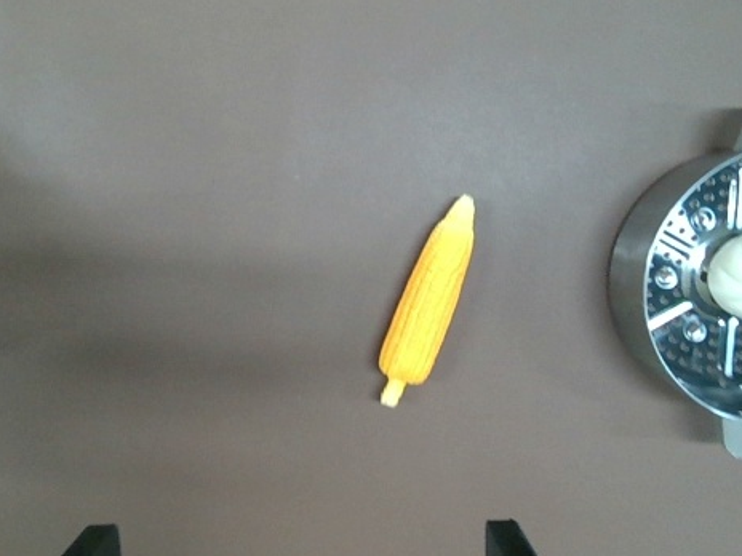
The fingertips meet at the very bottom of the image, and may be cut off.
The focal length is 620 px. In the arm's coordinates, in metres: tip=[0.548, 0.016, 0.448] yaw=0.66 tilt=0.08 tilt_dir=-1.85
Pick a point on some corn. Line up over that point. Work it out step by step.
Corn: at (422, 318)
Spot straight below the gripper: (357, 294)
Error right in the image ≈ 0.060 m
Error up in the image ≈ -0.016 m
Image right, in the arm's axes = (cos(yaw), sin(yaw)) = (cos(0.66), sin(0.66)) = (0.790, 0.613)
Image up, in the arm's axes = (-sin(yaw), cos(yaw)) = (-0.613, 0.790)
Move = error right * image right + error up * image up = 0.060 * (0.790, 0.613) + (-0.016) * (-0.613, 0.790) = (0.057, 0.024) m
Goal = tip + move = (0.548, 0.016) + (0.057, 0.024) = (0.605, 0.040) m
Length of the move = sqrt(0.057^2 + 0.024^2) = 0.062 m
Lined up before moving (within 0.02 m)? 0.062 >= 0.02, so no
